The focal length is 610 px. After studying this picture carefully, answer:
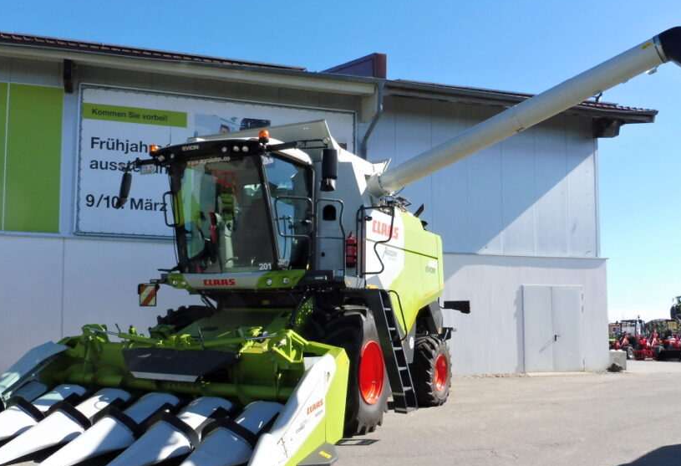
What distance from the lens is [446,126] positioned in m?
14.1

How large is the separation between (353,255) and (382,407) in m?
1.71

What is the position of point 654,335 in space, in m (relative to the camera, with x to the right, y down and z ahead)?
(13.18, 4.30, 26.32)

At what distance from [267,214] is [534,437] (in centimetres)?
379

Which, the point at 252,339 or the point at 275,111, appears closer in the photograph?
the point at 252,339

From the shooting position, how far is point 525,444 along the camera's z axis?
6.38 metres

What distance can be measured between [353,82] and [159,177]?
4216 mm

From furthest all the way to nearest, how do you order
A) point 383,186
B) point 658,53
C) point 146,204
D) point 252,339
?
point 146,204
point 383,186
point 658,53
point 252,339

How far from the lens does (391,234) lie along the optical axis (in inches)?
307

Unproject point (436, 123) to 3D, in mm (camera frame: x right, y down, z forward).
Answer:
(2148, -2450, 14004)

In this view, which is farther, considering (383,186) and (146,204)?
(146,204)

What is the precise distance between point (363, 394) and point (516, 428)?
2.53m

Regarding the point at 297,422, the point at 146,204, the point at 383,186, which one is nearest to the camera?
the point at 297,422

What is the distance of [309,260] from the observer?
22.1 feet

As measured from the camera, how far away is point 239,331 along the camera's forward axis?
5.55m

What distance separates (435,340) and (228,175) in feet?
14.1

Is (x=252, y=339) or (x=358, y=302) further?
(x=358, y=302)

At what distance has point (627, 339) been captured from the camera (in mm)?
27090

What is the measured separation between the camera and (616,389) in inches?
456

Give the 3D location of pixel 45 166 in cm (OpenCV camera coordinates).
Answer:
(-525, -118, 1075)

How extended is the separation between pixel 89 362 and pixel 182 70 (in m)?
6.65

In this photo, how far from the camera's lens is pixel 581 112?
14.9m

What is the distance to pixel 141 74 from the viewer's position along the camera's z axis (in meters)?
11.5
